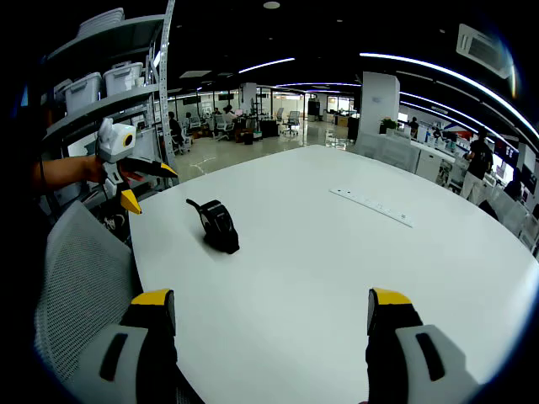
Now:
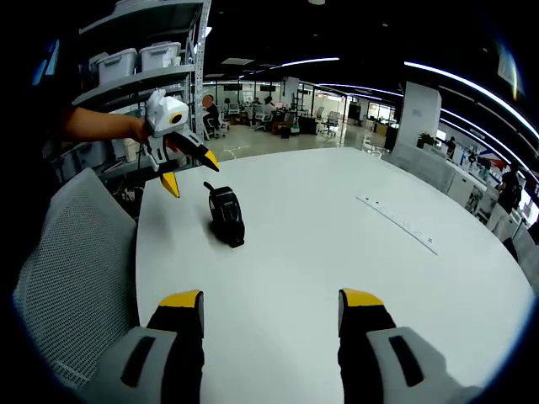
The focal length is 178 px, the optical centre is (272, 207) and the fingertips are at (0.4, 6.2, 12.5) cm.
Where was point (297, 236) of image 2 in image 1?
[285, 234]
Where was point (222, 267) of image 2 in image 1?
[223, 274]
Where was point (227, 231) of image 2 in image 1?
[222, 241]
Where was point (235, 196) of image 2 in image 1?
[224, 207]
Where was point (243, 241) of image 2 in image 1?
[238, 247]
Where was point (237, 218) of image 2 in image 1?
[230, 227]
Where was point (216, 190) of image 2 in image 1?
[205, 205]
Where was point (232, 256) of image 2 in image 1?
[230, 262]
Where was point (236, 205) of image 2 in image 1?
[227, 216]
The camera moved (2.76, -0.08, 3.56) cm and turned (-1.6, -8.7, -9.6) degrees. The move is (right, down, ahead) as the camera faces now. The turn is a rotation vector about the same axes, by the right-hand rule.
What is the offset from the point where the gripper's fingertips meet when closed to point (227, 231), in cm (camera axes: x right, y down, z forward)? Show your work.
In image 1: (222, 241)
Lens distortion: small
Without the rotation = (222, 241) rotated by (1.6, 8.7, 9.6) degrees = (246, 229)
Parallax in x = 246 − 227 = 19 px
Pixels from centre = 246 − 272 = -26 px
Depth = (focal length × move right − pixels from centre × move ahead) / parallax = (178 × 2.76 − (-26) × 3.56) / 19 = (491.28 − (-92.56)) / 19 = 583.84 / 19 = 30.7 cm
Right of the camera ≈ -8.0 cm
Down from the camera ≈ 4.2 cm
From the fingertips = (right, down, depth) − fingertips = (-8.0, 4.2, 30.7) − (0.4, 6.2, 12.5) = (-8.4, -2.0, 18.2) cm
Is that point where the fingertips would close? no
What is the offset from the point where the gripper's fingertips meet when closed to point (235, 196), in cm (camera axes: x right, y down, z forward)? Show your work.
In image 1: (224, 207)
Lens distortion: small
Without the rotation = (224, 207) rotated by (1.6, 8.7, 9.6) degrees = (253, 197)
Parallax in x = 253 − 235 = 18 px
Pixels from centre = 253 − 272 = -19 px
Depth = (focal length × move right − pixels from centre × move ahead) / parallax = (178 × 2.76 − (-19) × 3.56) / 18 = (491.28 − (-67.64)) / 18 = 558.92 / 18 = 31.1 cm
Right of the camera ≈ -6.6 cm
Down from the camera ≈ -2.0 cm
From the fingertips = (right, down, depth) − fingertips = (-6.6, -2.0, 31.1) − (0.4, 6.2, 12.5) = (-7.0, -8.2, 18.6) cm
Is that point where the fingertips would close? no
